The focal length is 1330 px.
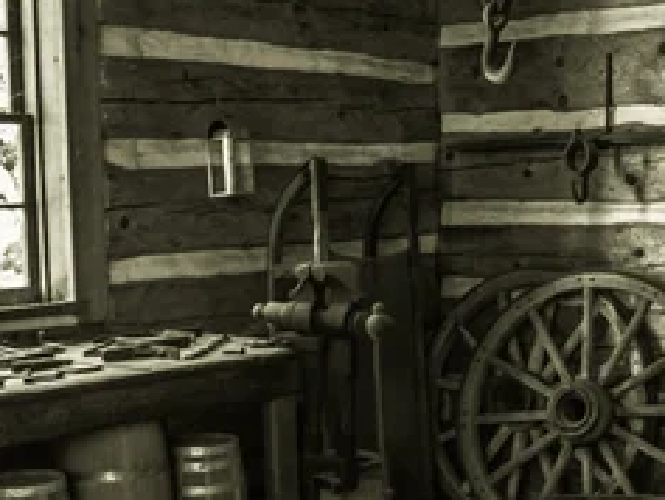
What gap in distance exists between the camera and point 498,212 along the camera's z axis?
676 cm

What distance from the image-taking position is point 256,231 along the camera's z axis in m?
6.11

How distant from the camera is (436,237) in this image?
23.0 feet

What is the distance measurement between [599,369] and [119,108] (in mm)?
2505

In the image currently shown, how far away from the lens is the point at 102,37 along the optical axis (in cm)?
550

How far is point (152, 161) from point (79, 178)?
14.3 inches

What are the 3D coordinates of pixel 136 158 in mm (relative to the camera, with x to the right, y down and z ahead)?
(-803, -369, 5618)

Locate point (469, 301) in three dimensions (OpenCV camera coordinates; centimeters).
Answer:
(68, 26, 653)

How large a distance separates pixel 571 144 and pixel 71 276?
240 cm

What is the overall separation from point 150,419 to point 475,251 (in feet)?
8.57

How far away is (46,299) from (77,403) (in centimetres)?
107

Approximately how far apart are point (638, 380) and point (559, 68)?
1.61m

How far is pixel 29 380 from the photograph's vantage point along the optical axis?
14.7 ft

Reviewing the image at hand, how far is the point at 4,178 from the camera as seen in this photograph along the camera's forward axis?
541 cm

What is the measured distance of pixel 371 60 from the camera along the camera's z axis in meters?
6.65

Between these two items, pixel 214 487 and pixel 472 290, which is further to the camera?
pixel 472 290

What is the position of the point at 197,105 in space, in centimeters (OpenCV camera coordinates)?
(-57, -61, 584)

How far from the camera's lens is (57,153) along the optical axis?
214 inches

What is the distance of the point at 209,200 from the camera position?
5.89 m

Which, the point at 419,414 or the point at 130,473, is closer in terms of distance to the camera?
the point at 130,473

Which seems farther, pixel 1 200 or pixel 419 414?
pixel 419 414
